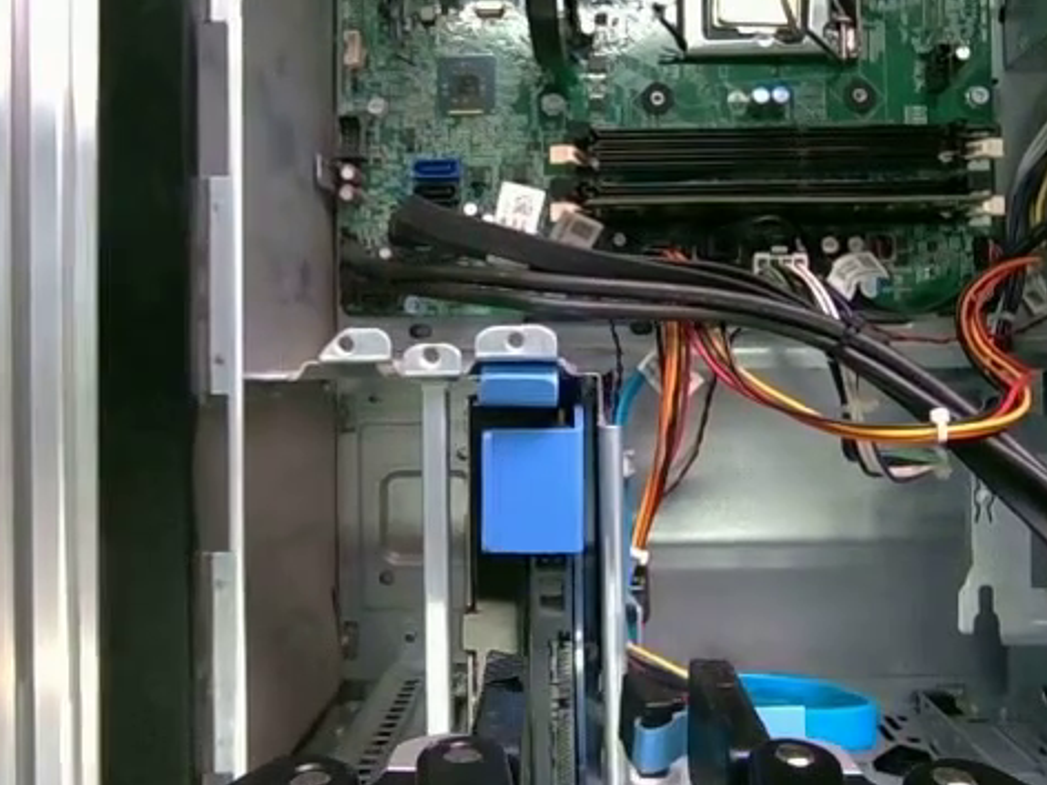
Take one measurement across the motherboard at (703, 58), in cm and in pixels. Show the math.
Physical span ≈ 24.3 cm
Edges: (338, 58), (992, 58)
Span in pixels = 992 - 338 = 654 px
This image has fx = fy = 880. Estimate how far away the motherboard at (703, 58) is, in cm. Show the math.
Distance = focal length × physical span / span in pixels = 880 × 24.3 / 654 = 32.7 cm
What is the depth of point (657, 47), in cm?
32.6
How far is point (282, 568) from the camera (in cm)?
26.8
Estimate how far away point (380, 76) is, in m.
0.33
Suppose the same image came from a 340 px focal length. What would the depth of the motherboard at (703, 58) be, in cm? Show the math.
Distance = focal length × physical span / span in pixels = 340 × 24.3 / 654 = 12.6 cm
